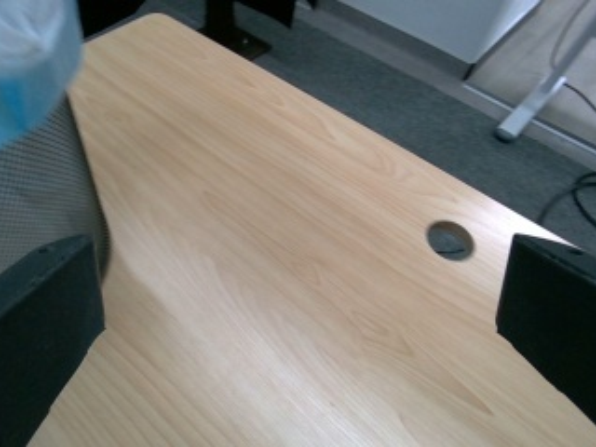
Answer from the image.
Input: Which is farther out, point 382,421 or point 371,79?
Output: point 371,79
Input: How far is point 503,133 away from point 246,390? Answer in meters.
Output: 1.46 meters
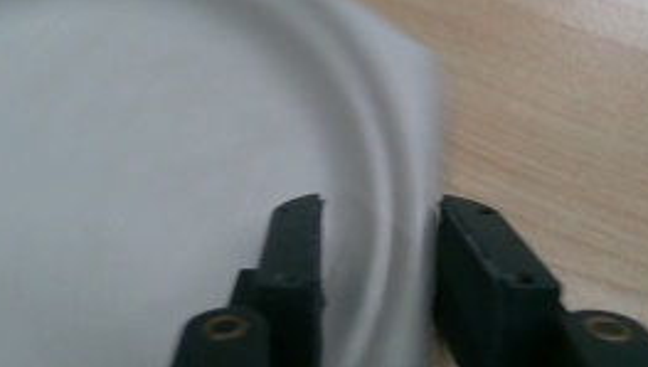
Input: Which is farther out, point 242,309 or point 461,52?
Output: point 461,52
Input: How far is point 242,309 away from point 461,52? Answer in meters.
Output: 0.09 meters
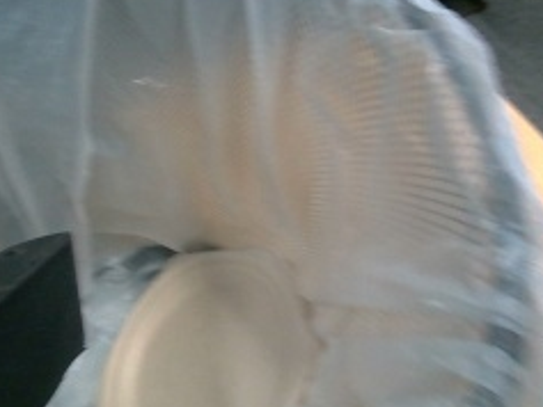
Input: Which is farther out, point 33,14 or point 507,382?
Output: point 33,14
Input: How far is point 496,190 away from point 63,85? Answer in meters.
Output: 0.18 meters
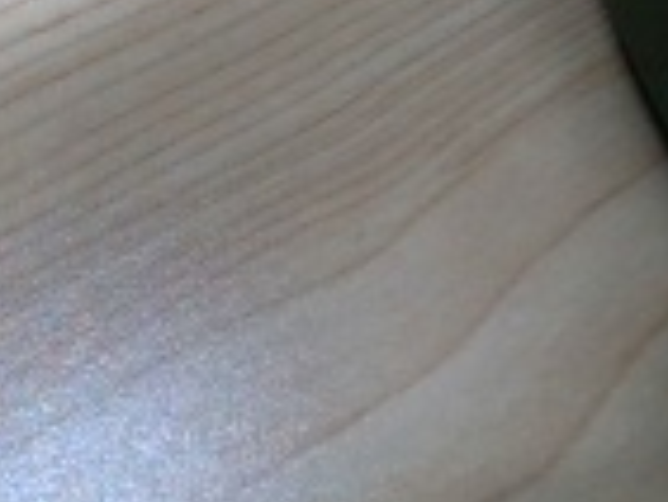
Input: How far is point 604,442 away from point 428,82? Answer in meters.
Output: 0.05 meters
